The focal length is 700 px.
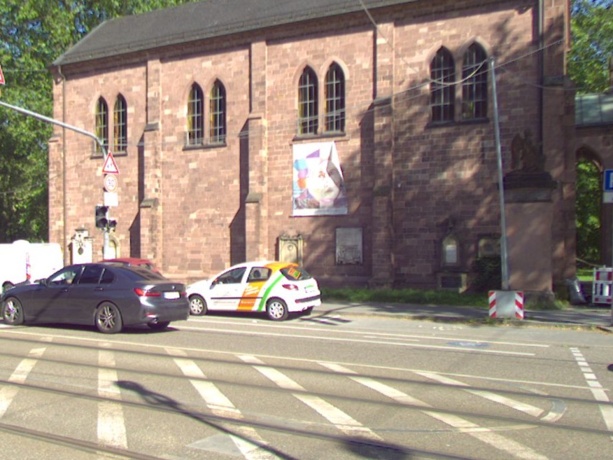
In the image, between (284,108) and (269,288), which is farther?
(284,108)

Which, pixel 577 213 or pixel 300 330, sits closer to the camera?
pixel 300 330

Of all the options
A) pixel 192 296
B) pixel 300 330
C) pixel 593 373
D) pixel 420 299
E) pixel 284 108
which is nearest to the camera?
pixel 593 373

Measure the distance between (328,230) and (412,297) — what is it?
14.4 feet

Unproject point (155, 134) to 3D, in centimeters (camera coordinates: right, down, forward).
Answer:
(-594, -372, 2725)

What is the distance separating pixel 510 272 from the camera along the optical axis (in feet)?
67.3

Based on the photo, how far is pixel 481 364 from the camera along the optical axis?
35.9 feet

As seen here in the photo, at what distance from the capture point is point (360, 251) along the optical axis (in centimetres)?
2471

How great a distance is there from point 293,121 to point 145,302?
13994 mm

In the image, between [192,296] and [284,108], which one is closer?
[192,296]

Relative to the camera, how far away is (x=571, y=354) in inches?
512

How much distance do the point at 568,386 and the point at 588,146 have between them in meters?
17.4

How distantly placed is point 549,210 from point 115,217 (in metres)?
16.2

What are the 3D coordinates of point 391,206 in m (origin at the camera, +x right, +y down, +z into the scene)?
(2.68, -0.75, 24.02)

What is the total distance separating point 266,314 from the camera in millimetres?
17860

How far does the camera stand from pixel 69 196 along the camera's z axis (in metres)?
29.0

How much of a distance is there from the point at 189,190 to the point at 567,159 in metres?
12.8

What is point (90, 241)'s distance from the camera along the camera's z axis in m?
28.3

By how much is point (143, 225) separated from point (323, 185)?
284 inches

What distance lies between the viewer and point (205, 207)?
26.8 metres

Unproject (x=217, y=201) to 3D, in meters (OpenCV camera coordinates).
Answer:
(-3.37, -1.07, 26.60)

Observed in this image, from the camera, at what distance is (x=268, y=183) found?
25.9 meters

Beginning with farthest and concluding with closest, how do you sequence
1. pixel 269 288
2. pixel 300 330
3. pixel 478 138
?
pixel 478 138
pixel 269 288
pixel 300 330
